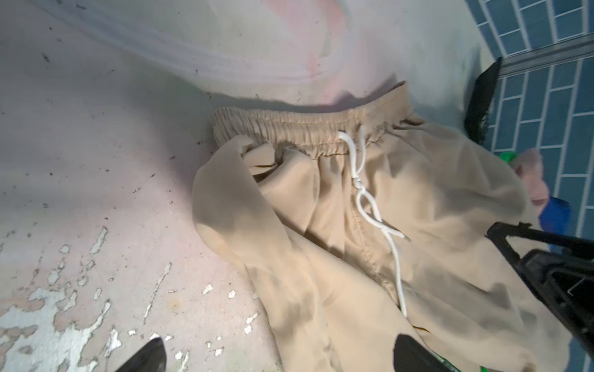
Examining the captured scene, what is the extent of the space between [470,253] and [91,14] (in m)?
0.421

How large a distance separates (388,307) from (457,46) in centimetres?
48.9

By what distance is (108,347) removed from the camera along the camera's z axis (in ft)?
0.460

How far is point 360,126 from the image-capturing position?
0.281 m

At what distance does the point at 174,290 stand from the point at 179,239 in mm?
37

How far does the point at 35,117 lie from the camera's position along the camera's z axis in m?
0.119

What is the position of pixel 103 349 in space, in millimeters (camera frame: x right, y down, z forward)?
(-131, 103, 138)

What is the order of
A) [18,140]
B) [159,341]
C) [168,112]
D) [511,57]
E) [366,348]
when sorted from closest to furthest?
1. [159,341]
2. [18,140]
3. [168,112]
4. [366,348]
5. [511,57]

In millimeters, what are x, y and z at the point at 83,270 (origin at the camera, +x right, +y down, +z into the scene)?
(-134, 49, 132)

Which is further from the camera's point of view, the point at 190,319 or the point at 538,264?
the point at 538,264

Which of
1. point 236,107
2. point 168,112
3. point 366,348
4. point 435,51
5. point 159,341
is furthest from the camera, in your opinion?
point 435,51

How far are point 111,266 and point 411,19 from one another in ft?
1.496

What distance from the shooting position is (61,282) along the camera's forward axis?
0.125 m

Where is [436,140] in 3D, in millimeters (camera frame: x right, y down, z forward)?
(176, -52, 320)

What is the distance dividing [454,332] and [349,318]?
167 mm

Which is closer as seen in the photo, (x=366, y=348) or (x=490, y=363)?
(x=366, y=348)

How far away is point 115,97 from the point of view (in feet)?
0.467

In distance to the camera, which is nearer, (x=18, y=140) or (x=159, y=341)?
(x=159, y=341)

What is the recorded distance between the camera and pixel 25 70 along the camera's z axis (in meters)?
0.117

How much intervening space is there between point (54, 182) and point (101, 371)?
0.120 metres

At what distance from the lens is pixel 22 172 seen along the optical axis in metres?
0.115

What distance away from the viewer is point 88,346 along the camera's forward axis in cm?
13.3

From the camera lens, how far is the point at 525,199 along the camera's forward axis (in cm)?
31.6
